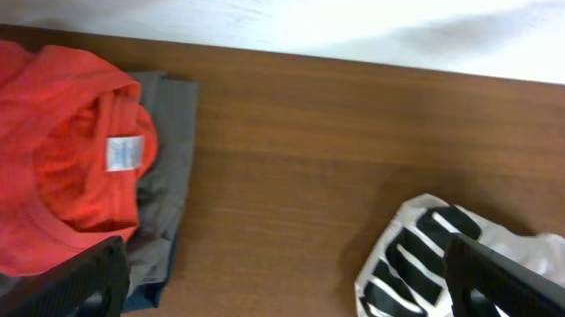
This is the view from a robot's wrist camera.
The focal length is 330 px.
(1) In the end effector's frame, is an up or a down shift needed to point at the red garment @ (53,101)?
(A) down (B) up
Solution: A
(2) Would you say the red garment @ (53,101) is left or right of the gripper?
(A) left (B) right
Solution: A
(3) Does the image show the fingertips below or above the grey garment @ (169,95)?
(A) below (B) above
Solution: A
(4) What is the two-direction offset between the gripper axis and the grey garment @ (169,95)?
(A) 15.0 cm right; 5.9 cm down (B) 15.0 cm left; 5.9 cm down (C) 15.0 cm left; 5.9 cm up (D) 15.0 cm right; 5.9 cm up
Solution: B
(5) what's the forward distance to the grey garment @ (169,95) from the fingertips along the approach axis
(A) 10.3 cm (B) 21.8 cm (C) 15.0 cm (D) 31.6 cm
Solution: D
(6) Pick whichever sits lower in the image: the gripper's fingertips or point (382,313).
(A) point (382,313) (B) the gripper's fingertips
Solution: A
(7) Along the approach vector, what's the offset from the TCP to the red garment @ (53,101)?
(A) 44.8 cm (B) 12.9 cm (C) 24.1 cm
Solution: C
